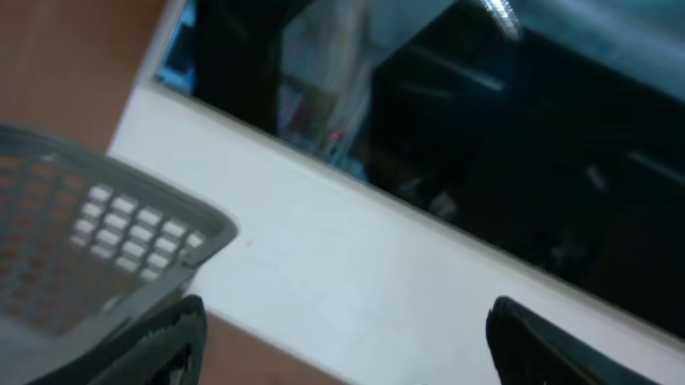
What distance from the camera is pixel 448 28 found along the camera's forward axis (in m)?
0.643

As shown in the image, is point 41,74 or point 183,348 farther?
point 41,74

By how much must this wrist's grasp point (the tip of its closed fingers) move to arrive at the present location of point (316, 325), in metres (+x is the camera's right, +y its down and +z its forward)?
(-0.060, 0.242, 0.627)

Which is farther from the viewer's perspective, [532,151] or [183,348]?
[532,151]

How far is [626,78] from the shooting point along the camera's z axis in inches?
24.88

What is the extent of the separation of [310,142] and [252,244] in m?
0.241

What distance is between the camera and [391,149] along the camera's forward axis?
677 mm

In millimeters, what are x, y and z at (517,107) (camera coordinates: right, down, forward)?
(325, -162, 653)

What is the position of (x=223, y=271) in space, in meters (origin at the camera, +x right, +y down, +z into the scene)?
(-0.256, 0.163, 0.725)

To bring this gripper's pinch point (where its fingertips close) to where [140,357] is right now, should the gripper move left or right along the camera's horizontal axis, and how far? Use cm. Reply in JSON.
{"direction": "left", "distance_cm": 4.1}

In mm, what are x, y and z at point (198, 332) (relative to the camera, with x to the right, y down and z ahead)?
(-41, 38, 95)

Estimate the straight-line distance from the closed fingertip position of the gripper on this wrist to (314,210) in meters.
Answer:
0.605

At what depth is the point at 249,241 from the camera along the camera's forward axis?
71.4 cm

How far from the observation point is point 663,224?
2.167 feet

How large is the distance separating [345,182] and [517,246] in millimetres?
363

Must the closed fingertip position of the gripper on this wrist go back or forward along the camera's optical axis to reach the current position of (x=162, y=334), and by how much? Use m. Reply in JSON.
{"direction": "back", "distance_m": 0.018}

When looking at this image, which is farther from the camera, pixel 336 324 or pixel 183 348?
pixel 336 324

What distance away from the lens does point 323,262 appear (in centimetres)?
70.7

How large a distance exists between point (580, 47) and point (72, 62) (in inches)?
35.41

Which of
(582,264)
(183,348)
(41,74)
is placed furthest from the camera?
(582,264)

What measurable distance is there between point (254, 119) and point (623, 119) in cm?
70.1

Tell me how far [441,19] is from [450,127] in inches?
7.87

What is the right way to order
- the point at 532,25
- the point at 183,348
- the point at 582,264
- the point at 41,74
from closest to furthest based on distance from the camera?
the point at 183,348 < the point at 41,74 < the point at 532,25 < the point at 582,264

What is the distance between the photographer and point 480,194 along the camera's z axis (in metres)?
0.676

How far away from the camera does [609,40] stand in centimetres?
62.6

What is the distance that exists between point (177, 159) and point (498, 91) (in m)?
0.646

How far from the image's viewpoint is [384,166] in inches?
26.83
